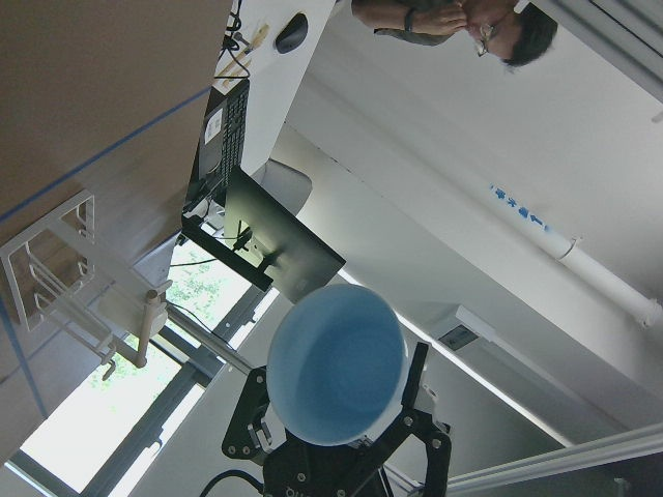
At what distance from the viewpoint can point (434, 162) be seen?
8.414 feet

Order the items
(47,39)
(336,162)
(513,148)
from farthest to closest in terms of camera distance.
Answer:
1. (513,148)
2. (336,162)
3. (47,39)

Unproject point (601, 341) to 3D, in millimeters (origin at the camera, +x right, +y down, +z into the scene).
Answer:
(1409, 471, 2516)

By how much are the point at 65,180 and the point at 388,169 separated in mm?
2045

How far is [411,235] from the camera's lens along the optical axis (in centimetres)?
254.2

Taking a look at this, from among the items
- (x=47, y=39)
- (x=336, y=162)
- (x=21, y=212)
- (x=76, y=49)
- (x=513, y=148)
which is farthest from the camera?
(x=513, y=148)

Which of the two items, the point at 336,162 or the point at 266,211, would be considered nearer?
the point at 266,211

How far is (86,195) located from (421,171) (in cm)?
210.6

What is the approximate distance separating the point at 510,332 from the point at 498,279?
1.614ft

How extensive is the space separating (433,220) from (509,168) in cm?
76.6

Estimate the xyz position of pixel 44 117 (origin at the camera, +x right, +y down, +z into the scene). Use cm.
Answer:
(-28.5, -13.3, 47.6)

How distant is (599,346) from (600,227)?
0.620 metres

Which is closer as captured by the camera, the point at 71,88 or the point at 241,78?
the point at 71,88

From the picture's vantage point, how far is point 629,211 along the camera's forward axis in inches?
108.29

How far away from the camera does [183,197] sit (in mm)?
946

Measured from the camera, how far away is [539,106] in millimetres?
2547

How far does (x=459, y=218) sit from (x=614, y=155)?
935mm

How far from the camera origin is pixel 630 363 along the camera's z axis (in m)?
2.535

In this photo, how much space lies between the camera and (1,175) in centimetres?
46.3

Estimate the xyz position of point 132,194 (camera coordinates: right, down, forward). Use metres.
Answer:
(-0.303, -0.087, 0.731)

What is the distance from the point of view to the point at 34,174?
508mm

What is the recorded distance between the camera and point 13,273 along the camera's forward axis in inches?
21.84

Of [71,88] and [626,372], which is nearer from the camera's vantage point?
[71,88]
